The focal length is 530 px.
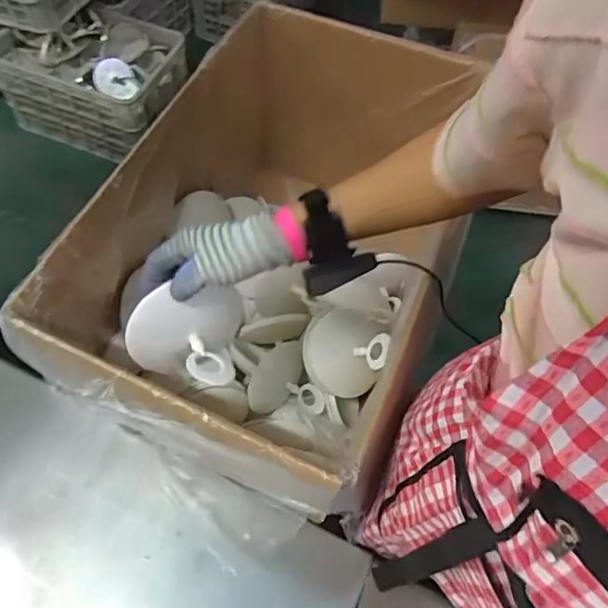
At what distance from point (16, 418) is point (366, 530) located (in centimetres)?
44.3

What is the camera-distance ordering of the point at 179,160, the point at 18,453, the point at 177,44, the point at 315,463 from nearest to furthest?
1. the point at 315,463
2. the point at 18,453
3. the point at 179,160
4. the point at 177,44

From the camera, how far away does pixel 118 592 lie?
0.572 m

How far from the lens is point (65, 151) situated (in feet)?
5.451

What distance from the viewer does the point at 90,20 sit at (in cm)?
152.0

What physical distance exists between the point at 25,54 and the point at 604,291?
1.681 meters

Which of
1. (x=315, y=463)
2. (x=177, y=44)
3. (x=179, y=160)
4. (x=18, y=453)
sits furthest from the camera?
(x=177, y=44)

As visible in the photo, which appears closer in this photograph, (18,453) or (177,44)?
(18,453)

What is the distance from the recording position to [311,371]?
0.748m

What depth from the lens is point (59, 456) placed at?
0.636 metres

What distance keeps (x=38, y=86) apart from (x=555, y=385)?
1.629 meters

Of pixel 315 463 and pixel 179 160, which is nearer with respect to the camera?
pixel 315 463

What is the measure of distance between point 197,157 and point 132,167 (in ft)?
0.668

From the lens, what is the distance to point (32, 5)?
137.0 cm

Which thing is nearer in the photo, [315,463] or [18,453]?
[315,463]

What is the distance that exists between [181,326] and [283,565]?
0.952 feet

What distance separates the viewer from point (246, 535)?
22.06 inches

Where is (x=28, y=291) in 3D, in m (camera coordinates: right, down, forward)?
(-0.290, -0.013, 0.545)

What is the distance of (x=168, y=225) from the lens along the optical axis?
0.780 m

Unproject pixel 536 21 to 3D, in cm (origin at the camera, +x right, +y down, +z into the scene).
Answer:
(9.5, -11.7, 22.1)

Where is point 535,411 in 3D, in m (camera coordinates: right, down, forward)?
(0.108, 0.050, 0.256)

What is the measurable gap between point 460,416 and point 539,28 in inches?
11.58

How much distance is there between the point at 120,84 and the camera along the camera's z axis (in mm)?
1519
